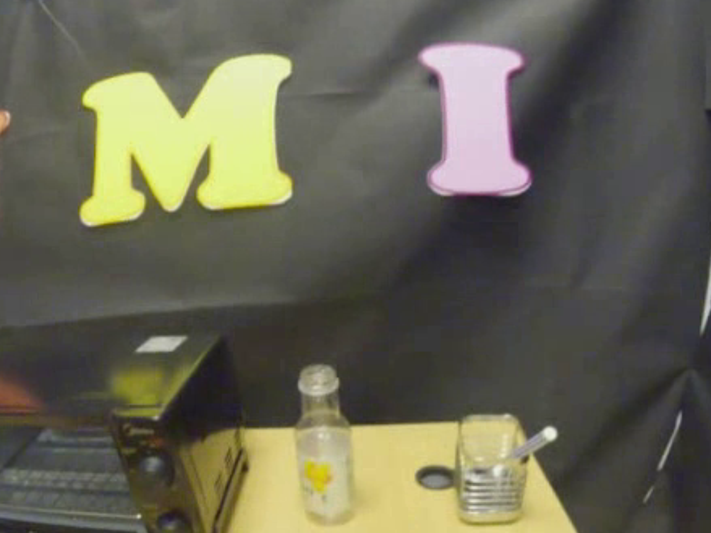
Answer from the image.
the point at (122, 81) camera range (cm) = 75
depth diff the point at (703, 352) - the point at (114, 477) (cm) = 24
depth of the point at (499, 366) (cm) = 79
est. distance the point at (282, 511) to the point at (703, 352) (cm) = 75
